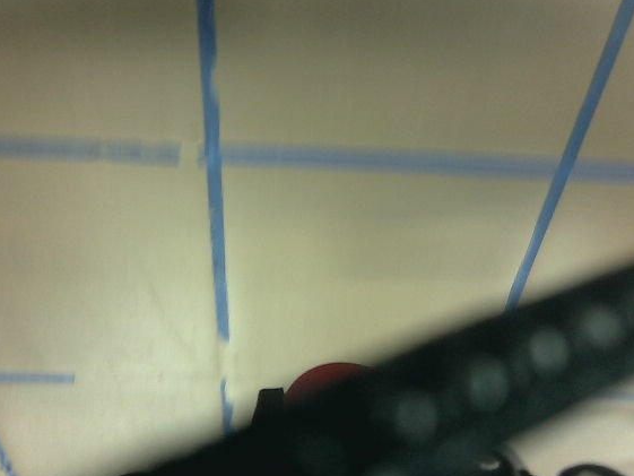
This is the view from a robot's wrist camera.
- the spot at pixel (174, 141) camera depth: 14 inches
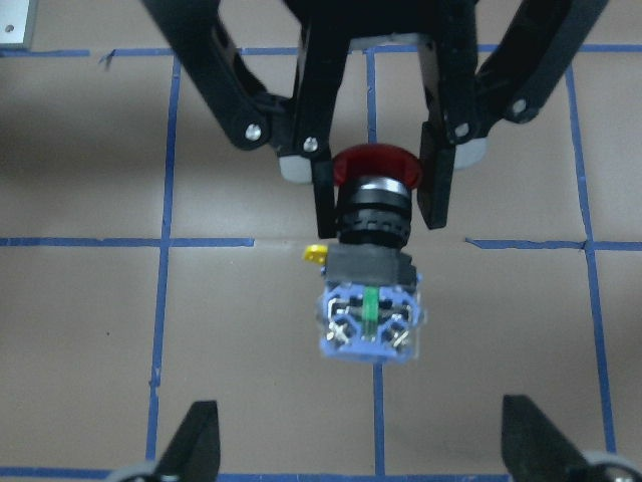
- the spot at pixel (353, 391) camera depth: 19 inches
